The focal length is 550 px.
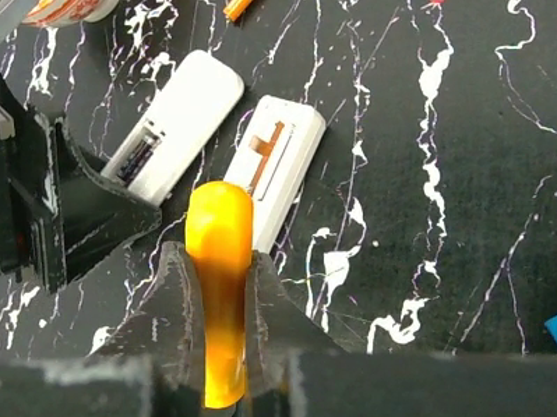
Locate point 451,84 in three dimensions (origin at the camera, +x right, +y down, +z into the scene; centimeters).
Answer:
(8.5, -6.2, 27.6)

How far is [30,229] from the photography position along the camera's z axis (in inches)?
10.19

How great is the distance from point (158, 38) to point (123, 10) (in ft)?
0.175

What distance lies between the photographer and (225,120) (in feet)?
1.099

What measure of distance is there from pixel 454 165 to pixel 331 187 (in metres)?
0.062

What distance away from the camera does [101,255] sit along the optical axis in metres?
0.302

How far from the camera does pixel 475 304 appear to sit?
24.3cm

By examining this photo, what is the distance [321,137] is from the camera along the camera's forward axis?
0.297 meters

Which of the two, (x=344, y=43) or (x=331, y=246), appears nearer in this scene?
(x=331, y=246)

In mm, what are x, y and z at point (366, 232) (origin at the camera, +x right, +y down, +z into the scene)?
(43, 12, 275)

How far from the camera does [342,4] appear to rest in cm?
31.9

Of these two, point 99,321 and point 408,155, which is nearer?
point 408,155

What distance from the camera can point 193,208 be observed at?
0.122 meters

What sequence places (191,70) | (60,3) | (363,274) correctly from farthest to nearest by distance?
(60,3) → (191,70) → (363,274)

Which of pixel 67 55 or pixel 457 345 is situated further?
pixel 67 55

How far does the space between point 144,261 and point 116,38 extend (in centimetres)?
18.3

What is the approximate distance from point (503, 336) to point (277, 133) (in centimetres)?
14.5

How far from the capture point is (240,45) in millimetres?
347

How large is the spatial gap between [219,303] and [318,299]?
156mm

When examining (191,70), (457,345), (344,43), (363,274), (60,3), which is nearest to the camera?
(457,345)

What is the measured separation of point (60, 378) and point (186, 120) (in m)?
0.301

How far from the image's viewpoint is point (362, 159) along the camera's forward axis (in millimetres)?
286

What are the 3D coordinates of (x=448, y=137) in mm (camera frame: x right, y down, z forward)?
(82, -34, 269)
